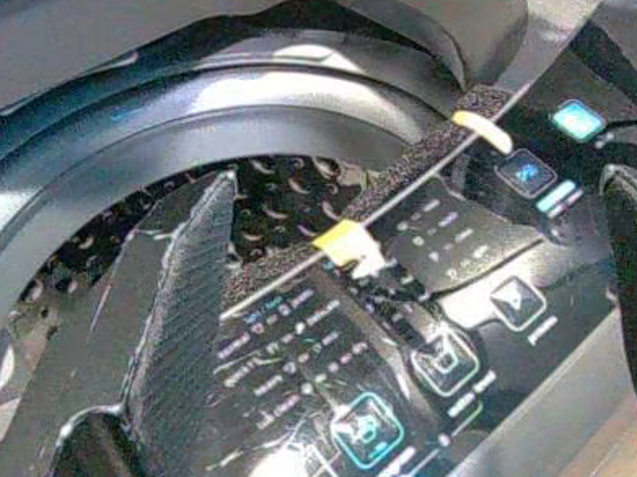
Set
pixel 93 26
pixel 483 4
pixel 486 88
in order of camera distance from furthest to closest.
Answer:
pixel 93 26, pixel 483 4, pixel 486 88

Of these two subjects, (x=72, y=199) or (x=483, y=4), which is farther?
(x=72, y=199)

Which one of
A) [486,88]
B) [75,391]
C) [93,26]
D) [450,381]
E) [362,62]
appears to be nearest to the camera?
[75,391]

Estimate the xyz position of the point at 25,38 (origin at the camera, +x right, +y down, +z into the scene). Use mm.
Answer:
(-176, -121, 393)

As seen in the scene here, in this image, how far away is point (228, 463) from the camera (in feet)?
0.588

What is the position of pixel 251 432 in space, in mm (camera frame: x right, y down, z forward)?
(-18, 52, 184)

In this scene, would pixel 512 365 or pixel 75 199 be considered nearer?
pixel 512 365

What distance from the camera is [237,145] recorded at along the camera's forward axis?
0.549 metres

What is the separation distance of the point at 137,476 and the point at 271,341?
0.127 m

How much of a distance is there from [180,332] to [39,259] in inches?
18.04

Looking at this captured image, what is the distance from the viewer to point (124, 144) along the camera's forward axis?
518mm

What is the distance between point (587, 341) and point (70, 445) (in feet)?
0.592

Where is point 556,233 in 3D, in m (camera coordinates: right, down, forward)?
(0.084, -0.002, 0.228)

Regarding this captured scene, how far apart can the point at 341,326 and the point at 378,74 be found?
31.2 centimetres

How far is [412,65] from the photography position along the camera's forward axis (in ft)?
1.503

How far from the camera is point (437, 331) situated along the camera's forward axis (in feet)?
0.676

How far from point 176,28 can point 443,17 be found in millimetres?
188

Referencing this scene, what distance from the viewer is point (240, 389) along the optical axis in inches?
7.51

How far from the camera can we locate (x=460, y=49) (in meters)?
0.386

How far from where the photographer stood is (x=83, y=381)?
0.070 metres

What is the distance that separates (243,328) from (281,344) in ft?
0.040

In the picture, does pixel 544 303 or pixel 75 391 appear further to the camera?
pixel 544 303

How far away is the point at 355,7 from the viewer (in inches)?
17.85
